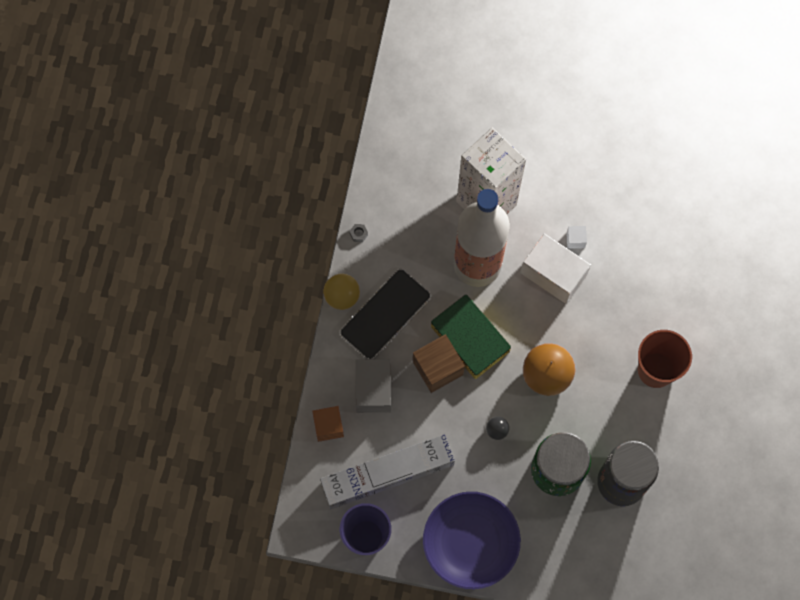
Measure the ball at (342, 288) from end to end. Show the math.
Actual size: about 5.6 cm
Opposite edges: (342, 273), (342, 309)
Size in pixels = 309 - 273 = 36 px
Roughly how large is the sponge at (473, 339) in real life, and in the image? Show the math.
Actual size: about 11.4 cm
Opposite edges: (447, 308), (494, 364)
Size in pixels = sqrt((494 - 447)^2 + (364 - 308)^2) = 73 px
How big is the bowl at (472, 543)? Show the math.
Actual size: about 14.4 cm
Opposite edges: (472, 491), (472, 588)
Size in pixels = 588 - 491 = 97 px
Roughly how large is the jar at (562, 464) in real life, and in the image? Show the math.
Actual size: about 8.0 cm
Opposite edges: (536, 451), (585, 476)
Size in pixels = sqrt((585 - 536)^2 + (476 - 451)^2) = 55 px
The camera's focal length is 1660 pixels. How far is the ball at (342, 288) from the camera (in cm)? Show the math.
Depth = focal length * actual size / size in pixels = 1660 * 5.6 / 36 = 258.2 cm
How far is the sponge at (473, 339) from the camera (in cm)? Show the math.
Depth = focal length * actual size / size in pixels = 1660 * 11.4 / 73 = 259.2 cm
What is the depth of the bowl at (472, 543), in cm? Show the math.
Depth = focal length * actual size / size in pixels = 1660 * 14.4 / 97 = 246.4 cm
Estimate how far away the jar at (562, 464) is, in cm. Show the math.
Depth = focal length * actual size / size in pixels = 1660 * 8.0 / 55 = 241.5 cm
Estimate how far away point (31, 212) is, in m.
3.328
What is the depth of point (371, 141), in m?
2.694
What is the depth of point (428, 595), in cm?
311.5
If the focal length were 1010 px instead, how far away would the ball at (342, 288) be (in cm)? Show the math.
Depth = focal length * actual size / size in pixels = 1010 * 5.6 / 36 = 157.1 cm
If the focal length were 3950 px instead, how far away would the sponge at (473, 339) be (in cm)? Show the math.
Depth = focal length * actual size / size in pixels = 3950 * 11.4 / 73 = 616.8 cm
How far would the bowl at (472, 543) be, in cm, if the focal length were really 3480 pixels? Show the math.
Depth = focal length * actual size / size in pixels = 3480 * 14.4 / 97 = 516.6 cm
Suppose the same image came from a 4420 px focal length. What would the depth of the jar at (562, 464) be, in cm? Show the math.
Depth = focal length * actual size / size in pixels = 4420 * 8.0 / 55 = 642.9 cm
